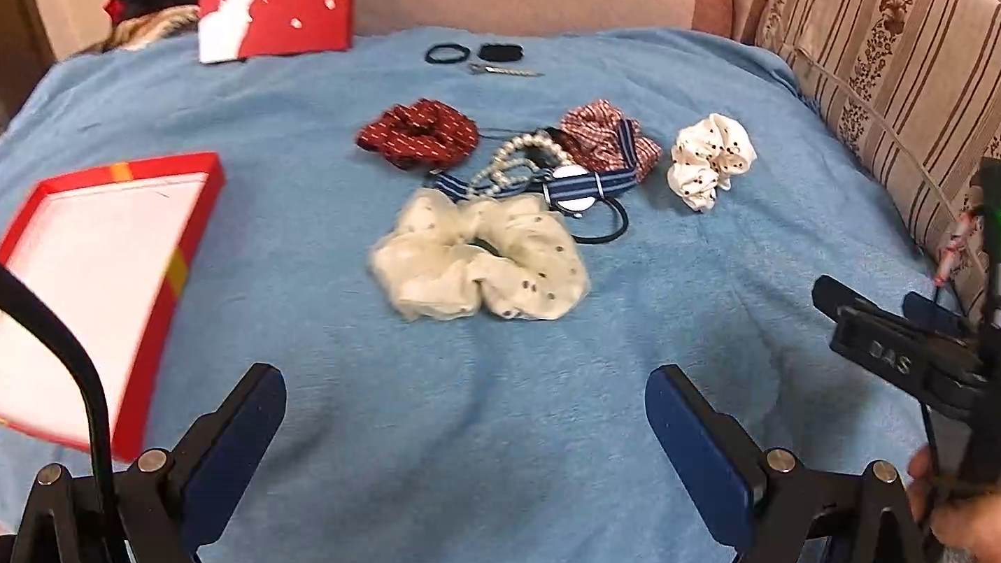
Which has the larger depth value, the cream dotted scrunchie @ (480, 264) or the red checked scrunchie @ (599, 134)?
The red checked scrunchie is more distant.
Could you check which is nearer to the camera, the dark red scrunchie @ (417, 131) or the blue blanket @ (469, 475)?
The blue blanket, it seems.
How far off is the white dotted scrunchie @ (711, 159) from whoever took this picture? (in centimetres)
That's 30.2cm.
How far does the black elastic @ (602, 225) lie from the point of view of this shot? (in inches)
About 12.6in.
